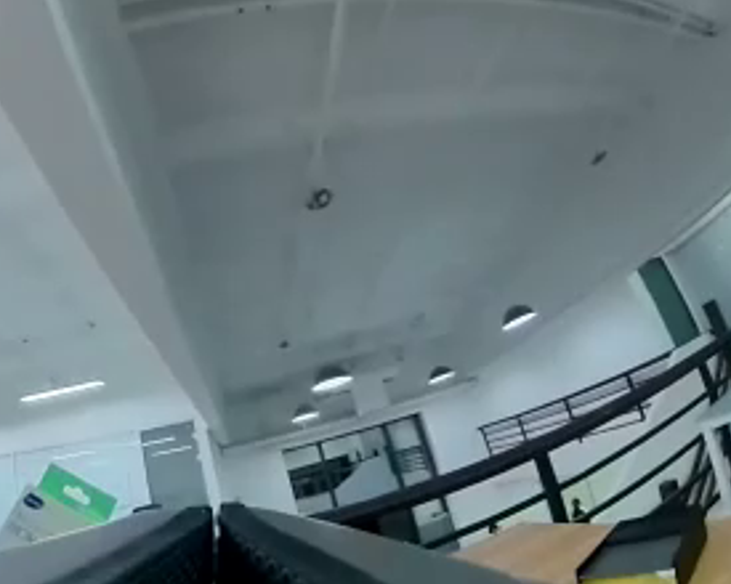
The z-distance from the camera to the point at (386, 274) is 19.4 ft.
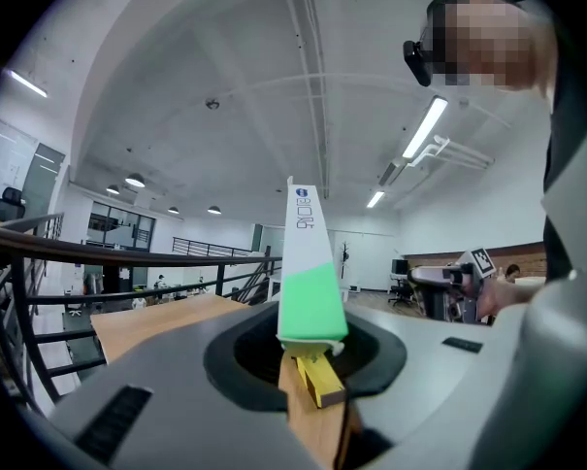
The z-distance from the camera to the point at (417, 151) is 5.9 ft.
